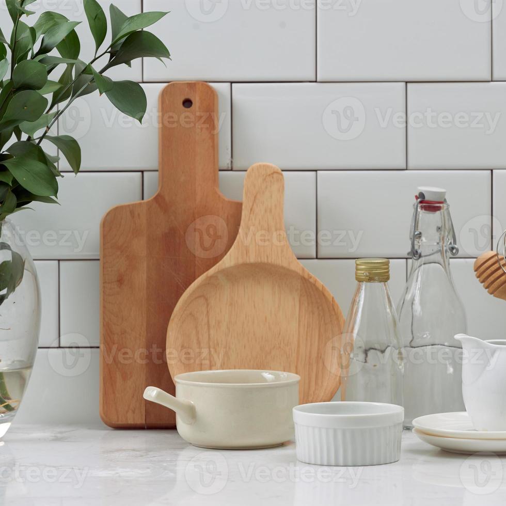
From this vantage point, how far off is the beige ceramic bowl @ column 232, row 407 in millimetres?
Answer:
948 mm
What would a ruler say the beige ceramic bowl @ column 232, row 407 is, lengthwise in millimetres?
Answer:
132 mm
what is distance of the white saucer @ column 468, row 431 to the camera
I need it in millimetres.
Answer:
946 mm
